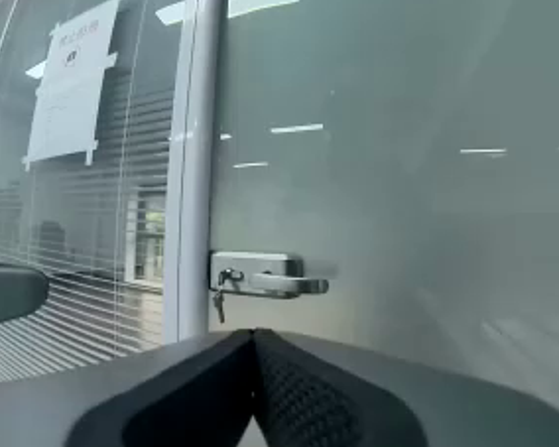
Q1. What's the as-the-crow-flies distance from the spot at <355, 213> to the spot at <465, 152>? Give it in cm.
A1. about 19.6 centimeters

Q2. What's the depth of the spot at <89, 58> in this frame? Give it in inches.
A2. about 23.8 inches

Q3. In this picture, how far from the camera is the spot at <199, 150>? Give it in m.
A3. about 0.504 meters

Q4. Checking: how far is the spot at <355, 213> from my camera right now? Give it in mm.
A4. about 464 millimeters

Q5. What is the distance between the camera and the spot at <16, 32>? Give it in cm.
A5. about 78.3 centimeters

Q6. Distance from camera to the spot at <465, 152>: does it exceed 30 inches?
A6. no

